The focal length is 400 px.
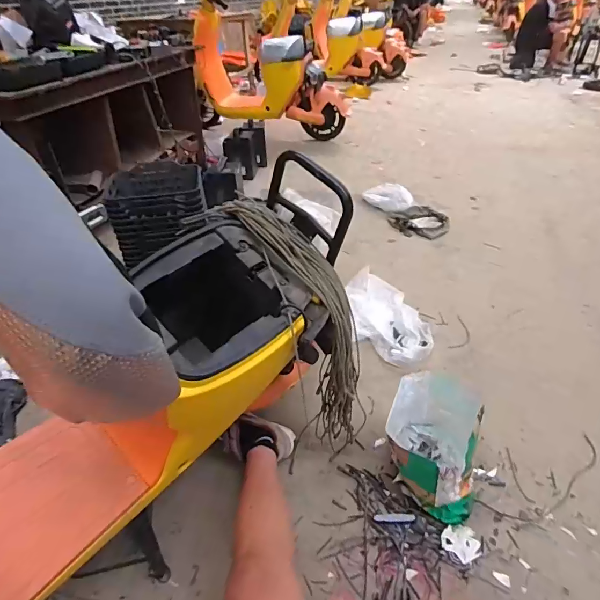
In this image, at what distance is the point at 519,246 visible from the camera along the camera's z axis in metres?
1.930

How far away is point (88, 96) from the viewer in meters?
1.772

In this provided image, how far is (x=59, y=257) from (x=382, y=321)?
3.731 ft

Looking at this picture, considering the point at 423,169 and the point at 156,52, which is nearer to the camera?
the point at 156,52

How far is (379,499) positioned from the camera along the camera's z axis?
0.956m

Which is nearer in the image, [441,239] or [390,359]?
[390,359]

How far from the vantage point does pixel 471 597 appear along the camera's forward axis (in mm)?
807

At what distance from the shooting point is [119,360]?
0.323 m

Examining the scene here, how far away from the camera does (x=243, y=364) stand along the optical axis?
0.629 metres

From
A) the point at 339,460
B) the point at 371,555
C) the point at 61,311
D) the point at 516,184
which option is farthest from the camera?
the point at 516,184

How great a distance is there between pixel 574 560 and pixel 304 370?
2.341 feet

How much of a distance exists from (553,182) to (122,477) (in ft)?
8.646

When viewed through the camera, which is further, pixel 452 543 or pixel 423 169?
pixel 423 169

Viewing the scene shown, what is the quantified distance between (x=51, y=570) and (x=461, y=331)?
1.278 meters

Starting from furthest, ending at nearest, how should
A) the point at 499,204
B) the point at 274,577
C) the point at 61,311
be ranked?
the point at 499,204
the point at 274,577
the point at 61,311

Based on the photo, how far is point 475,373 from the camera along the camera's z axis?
1281 millimetres

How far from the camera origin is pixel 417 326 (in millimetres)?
1410

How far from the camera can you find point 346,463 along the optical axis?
1.015 metres

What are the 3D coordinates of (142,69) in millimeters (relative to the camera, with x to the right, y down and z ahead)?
(-782, -1144, 1988)

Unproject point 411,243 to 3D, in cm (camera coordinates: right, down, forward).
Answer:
(52.6, -26.4, 188.4)

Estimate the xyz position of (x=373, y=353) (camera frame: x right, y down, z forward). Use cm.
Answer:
(24.3, 17.7, 133.0)

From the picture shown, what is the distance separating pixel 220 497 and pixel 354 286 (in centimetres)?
92.2

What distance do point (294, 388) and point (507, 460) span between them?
0.576 metres
